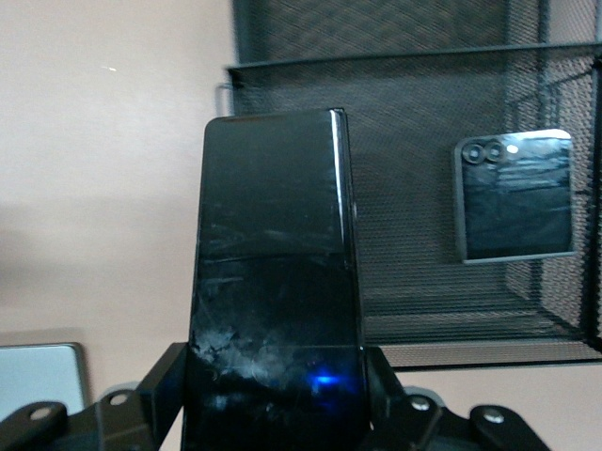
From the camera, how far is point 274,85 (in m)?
0.242

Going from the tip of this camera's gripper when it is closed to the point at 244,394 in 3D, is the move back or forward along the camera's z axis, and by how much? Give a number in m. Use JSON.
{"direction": "back", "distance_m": 0.022}

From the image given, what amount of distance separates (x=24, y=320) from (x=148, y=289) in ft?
0.497

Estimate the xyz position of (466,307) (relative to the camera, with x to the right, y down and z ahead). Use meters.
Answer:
(0.154, 0.076, 0.342)

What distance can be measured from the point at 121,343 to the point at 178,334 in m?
0.067

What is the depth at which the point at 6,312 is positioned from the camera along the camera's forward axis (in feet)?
1.351

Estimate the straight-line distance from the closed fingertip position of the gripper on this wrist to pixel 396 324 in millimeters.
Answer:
169

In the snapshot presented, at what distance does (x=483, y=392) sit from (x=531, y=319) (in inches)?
5.73

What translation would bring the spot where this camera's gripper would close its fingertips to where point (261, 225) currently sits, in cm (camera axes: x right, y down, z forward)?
(-0.8, -6.1, 0.0)

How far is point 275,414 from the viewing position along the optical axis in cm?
13.8

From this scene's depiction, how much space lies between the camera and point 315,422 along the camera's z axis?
0.135m

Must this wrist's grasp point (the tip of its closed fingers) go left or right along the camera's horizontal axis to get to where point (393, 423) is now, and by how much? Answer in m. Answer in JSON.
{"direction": "right", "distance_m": 0.036}

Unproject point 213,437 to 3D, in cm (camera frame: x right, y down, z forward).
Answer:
(-3.4, 8.0, 13.8)

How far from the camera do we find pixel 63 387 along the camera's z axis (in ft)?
1.345

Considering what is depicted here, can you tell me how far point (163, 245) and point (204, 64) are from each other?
19.6cm

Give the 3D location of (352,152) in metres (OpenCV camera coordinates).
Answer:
(0.035, -0.054, 0.264)

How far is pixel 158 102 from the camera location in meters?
0.379

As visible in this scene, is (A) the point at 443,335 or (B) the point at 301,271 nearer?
(B) the point at 301,271

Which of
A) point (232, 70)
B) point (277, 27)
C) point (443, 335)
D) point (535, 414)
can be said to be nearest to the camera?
point (232, 70)

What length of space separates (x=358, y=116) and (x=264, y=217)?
0.423 ft

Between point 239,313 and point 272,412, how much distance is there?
40mm

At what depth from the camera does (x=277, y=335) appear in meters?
0.147

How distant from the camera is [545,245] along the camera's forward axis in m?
0.238

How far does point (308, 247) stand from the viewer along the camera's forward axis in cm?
15.8

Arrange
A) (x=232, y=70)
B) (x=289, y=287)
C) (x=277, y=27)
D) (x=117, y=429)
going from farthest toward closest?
(x=277, y=27)
(x=232, y=70)
(x=289, y=287)
(x=117, y=429)
